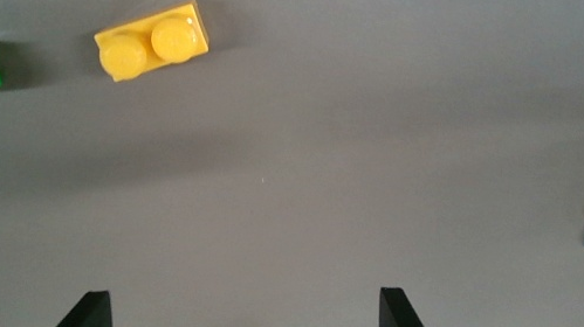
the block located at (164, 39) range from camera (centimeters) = 27
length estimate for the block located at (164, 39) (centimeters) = 6
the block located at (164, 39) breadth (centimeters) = 3
